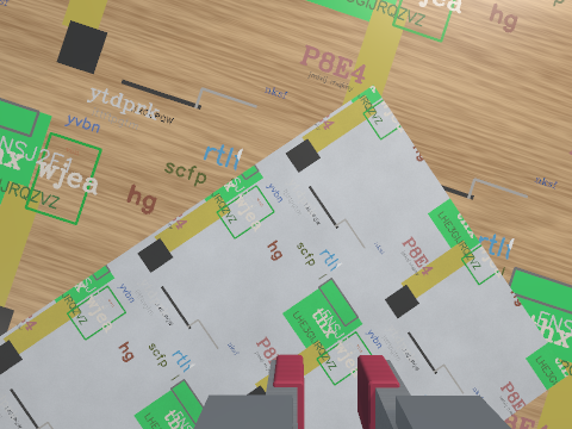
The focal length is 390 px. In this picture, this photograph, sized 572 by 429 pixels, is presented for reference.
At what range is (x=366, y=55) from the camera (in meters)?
0.231

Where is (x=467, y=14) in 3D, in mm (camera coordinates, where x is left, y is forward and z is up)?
(-109, 232, 120)

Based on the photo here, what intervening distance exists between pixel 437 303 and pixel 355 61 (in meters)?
0.153

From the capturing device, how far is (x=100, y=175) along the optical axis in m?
0.230

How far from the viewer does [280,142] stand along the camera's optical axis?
0.231 metres

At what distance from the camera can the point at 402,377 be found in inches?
9.05

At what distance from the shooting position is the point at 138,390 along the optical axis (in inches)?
9.01

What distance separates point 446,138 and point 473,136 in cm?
1.7

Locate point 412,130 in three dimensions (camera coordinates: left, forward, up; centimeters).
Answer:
(-7.6, 23.1, 5.0)

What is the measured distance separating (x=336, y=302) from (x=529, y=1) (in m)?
0.215

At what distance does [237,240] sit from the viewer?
0.230m

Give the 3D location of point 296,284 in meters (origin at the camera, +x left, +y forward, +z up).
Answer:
(-0.006, 0.230, -0.041)

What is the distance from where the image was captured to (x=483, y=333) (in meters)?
0.230

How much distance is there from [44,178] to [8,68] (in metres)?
0.067

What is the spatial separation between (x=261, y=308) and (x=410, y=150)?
0.423ft

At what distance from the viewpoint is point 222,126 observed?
0.756ft

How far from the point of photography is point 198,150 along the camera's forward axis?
0.756 feet
